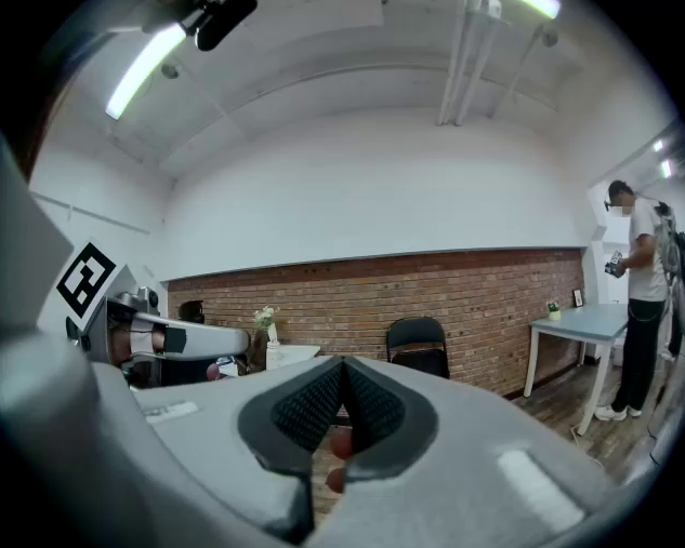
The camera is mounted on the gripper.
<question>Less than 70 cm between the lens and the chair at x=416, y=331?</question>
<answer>no</answer>
